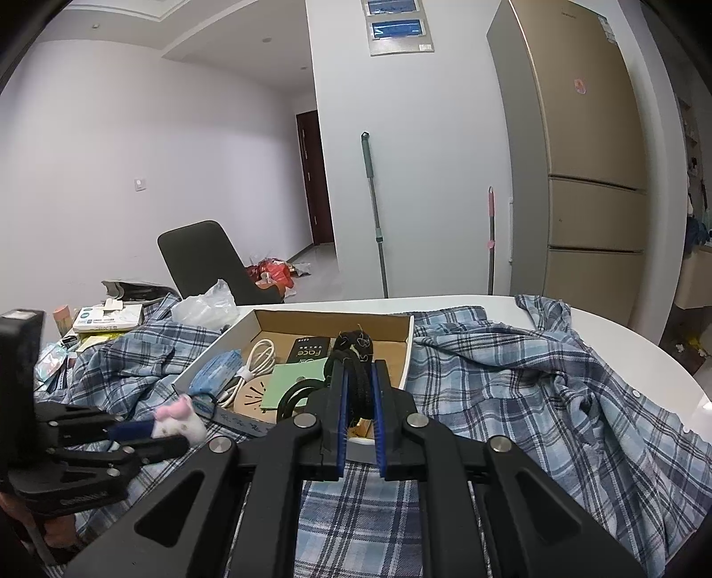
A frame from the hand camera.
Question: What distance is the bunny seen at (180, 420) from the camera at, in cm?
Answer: 15 cm or so.

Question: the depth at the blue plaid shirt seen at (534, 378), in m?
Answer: 0.24 m from the camera.

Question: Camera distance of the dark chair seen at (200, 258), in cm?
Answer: Looks like 93 cm.

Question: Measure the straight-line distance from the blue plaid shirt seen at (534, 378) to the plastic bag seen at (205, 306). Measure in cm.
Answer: 50 cm or so.

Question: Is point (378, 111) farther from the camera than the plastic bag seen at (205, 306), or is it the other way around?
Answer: That would be point (378, 111).

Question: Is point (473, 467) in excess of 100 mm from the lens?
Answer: no

